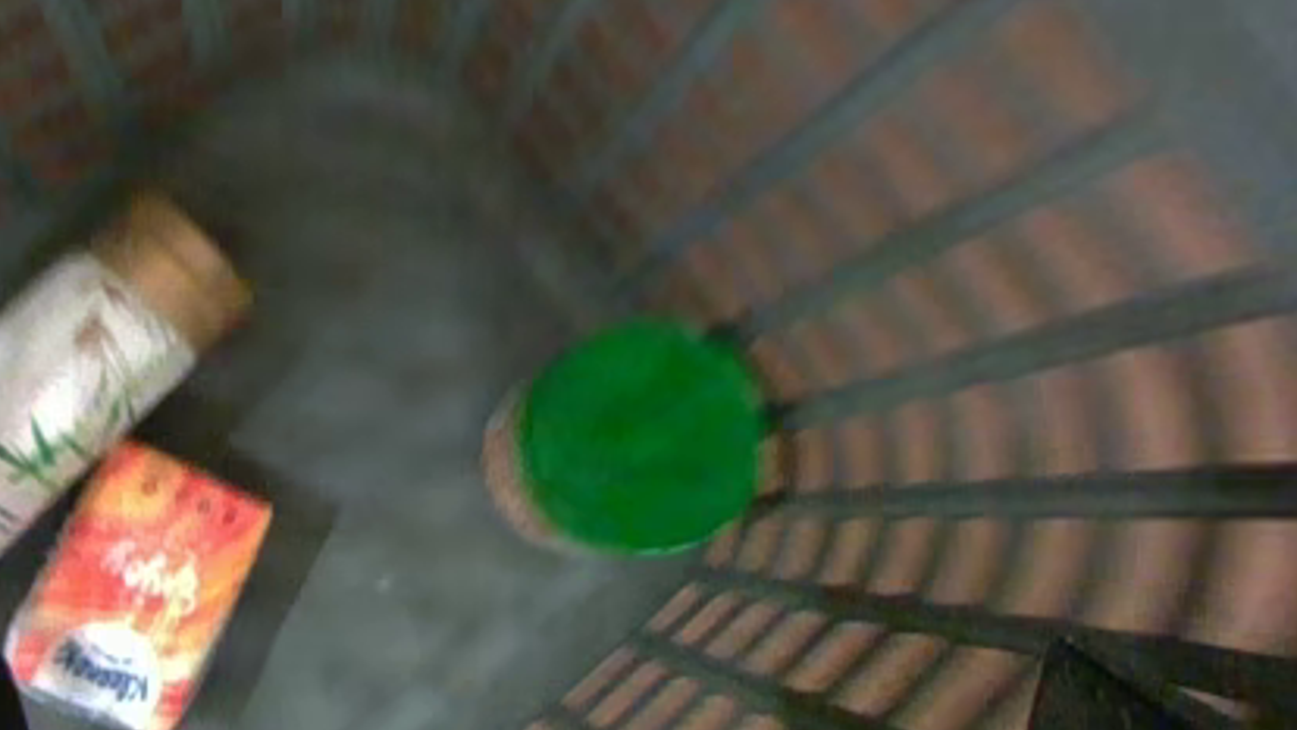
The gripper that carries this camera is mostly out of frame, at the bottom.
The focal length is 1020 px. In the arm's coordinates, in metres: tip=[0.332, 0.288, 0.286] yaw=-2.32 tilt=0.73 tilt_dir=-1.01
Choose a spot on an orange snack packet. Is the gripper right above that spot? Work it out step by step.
Orange snack packet: pixel (117, 625)
Where the gripper would land: (359, 629)
Error right in the image ≈ -0.073 m
Error up in the image ≈ 0.002 m
Image right, in the arm's axes = (cos(yaw), sin(yaw)) = (cos(-2.32), sin(-2.32)) = (-0.681, -0.732)
Image up, in the arm's axes = (-sin(yaw), cos(yaw)) = (0.732, -0.681)
Move = error right * image right + error up * image up = -0.073 * (-0.681, -0.732) + 0.002 * (0.732, -0.681) = (0.051, 0.052) m
Goal = tip + move = (0.332, 0.288) + (0.051, 0.052) = (0.383, 0.340) m
Length of the move = sqrt(0.051^2 + 0.052^2) = 0.073 m
Lined up (within 0.02 m)? 0.073 >= 0.02, so no
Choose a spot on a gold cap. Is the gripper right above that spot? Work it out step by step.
Gold cap: pixel (151, 245)
Where the gripper would land: (359, 629)
Error right in the image ≈ -0.071 m
Error up in the image ≈ 0.113 m
Image right, in the arm's axes = (cos(yaw), sin(yaw)) = (cos(-2.32), sin(-2.32)) = (-0.681, -0.732)
Image up, in the arm's axes = (-sin(yaw), cos(yaw)) = (0.732, -0.681)
Move = error right * image right + error up * image up = -0.071 * (-0.681, -0.732) + 0.113 * (0.732, -0.681) = (0.131, -0.025) m
Goal = tip + move = (0.332, 0.288) + (0.131, -0.025) = (0.463, 0.263) m
Length of the move = sqrt(0.131^2 + (-0.025)^2) = 0.133 m
Lined up (within 0.02 m)? 0.133 >= 0.02, so no
